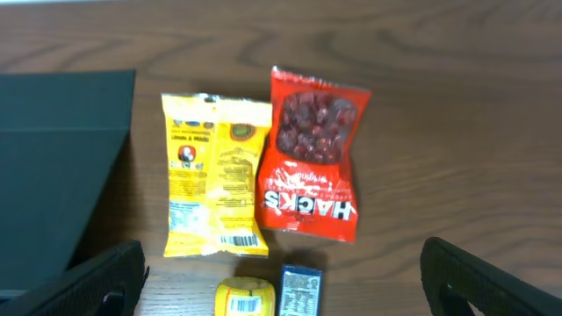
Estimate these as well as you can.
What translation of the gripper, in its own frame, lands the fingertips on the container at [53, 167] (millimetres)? 251 mm left; 69 mm down; 206 mm forward.
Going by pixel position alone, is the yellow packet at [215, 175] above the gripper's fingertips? Yep.
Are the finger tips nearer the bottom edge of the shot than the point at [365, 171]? Yep.
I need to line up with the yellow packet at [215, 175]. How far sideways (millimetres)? 63 mm left.
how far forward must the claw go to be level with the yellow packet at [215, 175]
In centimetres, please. 17.7 cm.
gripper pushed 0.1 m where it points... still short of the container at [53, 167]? Yep.
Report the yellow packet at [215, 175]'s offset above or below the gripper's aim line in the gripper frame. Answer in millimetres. 64 mm down.
